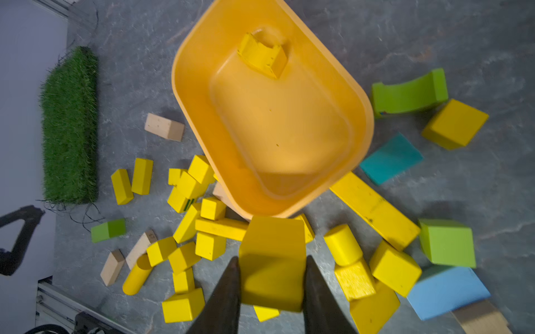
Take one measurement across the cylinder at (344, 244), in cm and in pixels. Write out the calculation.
Real size: about 2.8 cm
Endpoints: (331, 252), (355, 239)
Size in the image = sqrt((355 - 331)^2 + (252 - 239)^2) = 27 px
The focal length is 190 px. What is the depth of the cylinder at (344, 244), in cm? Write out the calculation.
Depth = focal length * real size / size in the image = 190 * 2.8 / 27 = 19.7 cm
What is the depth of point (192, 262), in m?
0.281
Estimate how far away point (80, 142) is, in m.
0.406
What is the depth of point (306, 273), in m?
0.087
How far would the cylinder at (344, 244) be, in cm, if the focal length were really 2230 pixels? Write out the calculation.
Depth = focal length * real size / size in the image = 2230 * 2.8 / 27 = 231.3 cm
